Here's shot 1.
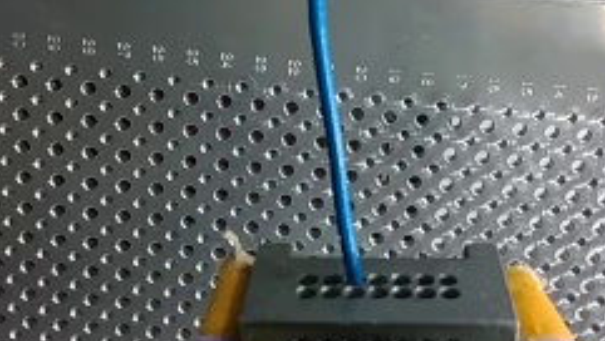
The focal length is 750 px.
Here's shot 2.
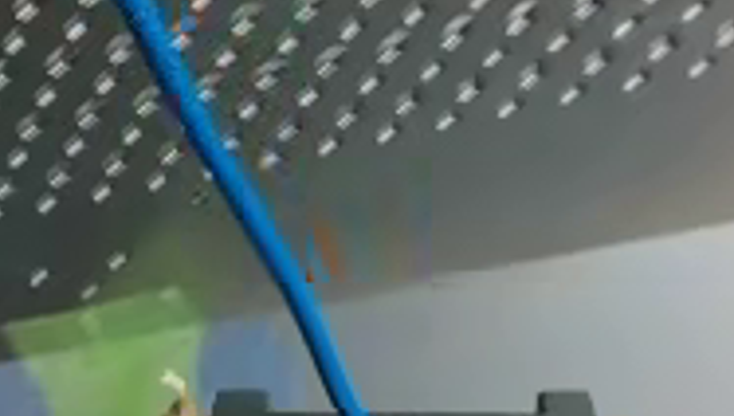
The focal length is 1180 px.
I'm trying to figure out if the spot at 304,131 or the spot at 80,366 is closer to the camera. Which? spot at 304,131
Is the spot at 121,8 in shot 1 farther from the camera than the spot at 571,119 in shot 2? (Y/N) Y
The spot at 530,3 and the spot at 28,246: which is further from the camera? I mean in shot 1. spot at 28,246
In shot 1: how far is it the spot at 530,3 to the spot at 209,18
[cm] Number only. 18.6
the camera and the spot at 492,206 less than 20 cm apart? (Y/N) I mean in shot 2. N
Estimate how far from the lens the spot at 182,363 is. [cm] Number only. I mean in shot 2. 44.7
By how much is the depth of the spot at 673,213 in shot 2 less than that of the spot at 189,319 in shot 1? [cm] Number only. 10.2
